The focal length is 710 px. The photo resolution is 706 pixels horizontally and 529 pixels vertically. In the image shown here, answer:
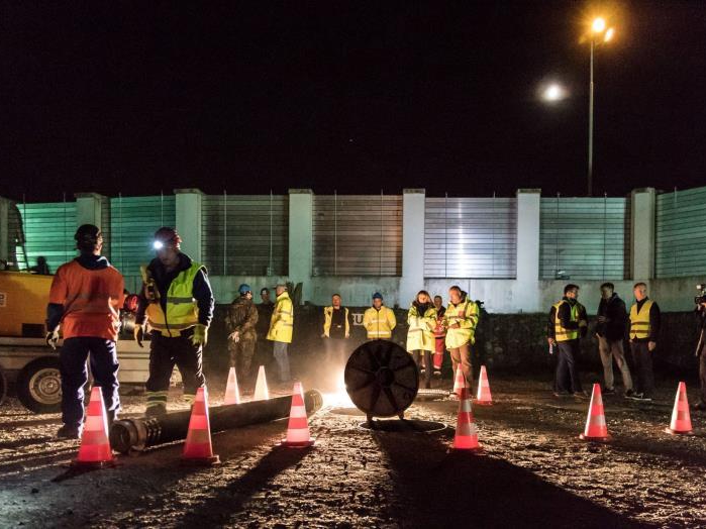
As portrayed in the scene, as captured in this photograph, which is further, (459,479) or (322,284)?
(322,284)

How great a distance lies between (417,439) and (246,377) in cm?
770

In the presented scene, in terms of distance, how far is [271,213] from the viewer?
20.9 meters

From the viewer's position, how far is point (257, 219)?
2094 centimetres

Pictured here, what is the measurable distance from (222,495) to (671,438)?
5322mm

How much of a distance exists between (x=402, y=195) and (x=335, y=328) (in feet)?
21.9

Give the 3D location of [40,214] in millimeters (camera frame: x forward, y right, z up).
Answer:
(21401, -9477, 1518)

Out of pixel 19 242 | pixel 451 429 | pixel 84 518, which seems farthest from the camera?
pixel 19 242

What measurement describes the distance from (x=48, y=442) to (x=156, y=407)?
1.06 meters

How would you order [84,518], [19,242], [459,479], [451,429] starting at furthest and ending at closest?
[19,242] > [451,429] > [459,479] > [84,518]

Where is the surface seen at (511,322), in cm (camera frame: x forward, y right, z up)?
(1841, 410, -150)

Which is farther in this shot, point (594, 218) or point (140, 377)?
point (594, 218)

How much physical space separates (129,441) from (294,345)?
1205 cm

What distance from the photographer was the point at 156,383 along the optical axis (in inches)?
268

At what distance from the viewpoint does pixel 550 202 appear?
20843 mm

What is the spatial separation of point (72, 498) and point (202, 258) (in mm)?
16584

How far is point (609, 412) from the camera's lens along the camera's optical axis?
33.2 feet

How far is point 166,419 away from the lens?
20.7 feet

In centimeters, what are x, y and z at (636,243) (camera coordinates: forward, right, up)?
(2043, 812, 59)

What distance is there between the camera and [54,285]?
6.63 m

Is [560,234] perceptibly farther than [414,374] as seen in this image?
Yes

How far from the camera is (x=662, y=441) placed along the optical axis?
24.9 feet

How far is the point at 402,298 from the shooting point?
20.4m
